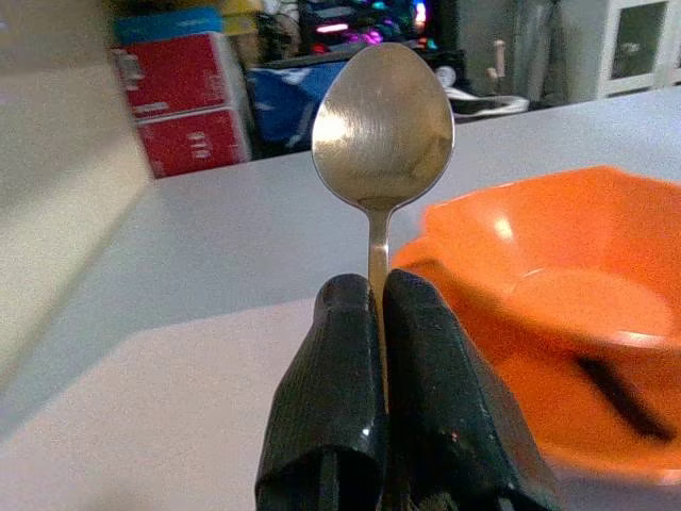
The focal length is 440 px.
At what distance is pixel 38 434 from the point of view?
0.246m

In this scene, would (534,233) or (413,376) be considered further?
(534,233)

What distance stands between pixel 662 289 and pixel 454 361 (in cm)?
25.8

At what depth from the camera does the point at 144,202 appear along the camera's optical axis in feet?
2.031

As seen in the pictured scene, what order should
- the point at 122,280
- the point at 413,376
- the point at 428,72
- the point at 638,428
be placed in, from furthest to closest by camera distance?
the point at 122,280
the point at 638,428
the point at 428,72
the point at 413,376

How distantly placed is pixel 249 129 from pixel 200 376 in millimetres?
600

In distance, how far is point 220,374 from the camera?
27.0 centimetres

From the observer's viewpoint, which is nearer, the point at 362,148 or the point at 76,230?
the point at 362,148

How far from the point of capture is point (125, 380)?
10.89 inches

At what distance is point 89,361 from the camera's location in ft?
0.986

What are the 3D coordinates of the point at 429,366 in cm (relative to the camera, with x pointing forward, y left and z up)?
(6.4, -1.3, -1.7)

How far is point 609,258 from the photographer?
28.5cm

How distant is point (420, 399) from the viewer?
60 mm

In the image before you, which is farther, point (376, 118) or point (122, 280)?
point (122, 280)

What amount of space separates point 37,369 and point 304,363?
0.318 m

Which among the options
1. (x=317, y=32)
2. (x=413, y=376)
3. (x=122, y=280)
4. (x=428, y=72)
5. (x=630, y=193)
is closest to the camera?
(x=413, y=376)

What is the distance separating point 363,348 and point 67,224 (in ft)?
1.528

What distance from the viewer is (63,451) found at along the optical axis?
0.764 ft

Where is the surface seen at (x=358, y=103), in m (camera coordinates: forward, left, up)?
(0.128, -0.004, 0.045)

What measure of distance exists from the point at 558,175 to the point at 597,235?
51 mm

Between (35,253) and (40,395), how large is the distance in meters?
0.154

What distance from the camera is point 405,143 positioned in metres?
0.123

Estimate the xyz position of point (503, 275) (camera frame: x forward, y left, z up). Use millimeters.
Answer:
(292, -108, -14)
